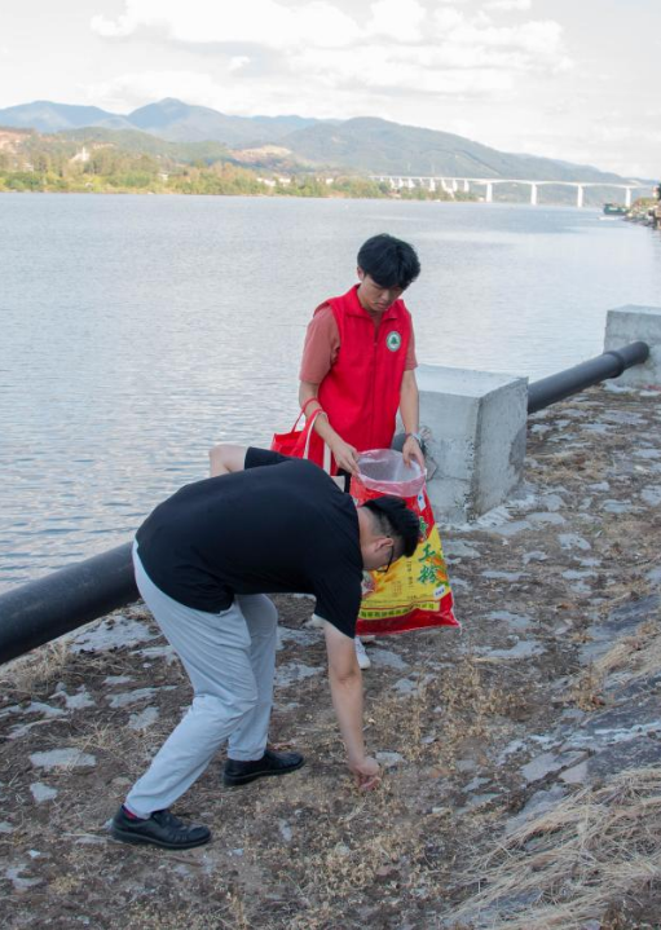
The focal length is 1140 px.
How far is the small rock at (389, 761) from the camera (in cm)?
408.2
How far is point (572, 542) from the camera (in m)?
6.46
